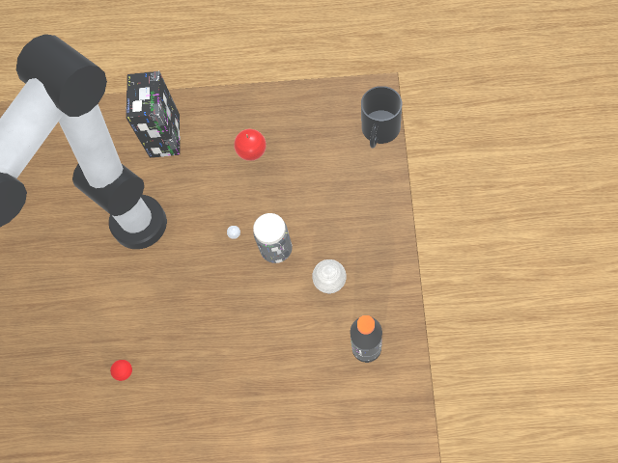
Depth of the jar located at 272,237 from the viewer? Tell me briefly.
Estimated at 1.34 meters.
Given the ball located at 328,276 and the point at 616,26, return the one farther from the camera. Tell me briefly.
Farther: the point at 616,26
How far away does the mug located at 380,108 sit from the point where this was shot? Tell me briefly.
About 1.55 meters from the camera.
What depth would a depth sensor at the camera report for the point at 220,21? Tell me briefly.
Around 2.68 meters.
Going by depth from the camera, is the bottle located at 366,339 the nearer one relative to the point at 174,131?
yep
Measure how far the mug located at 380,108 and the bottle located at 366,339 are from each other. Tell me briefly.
About 0.57 meters.
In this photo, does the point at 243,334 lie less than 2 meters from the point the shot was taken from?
yep
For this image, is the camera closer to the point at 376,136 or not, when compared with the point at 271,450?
nope
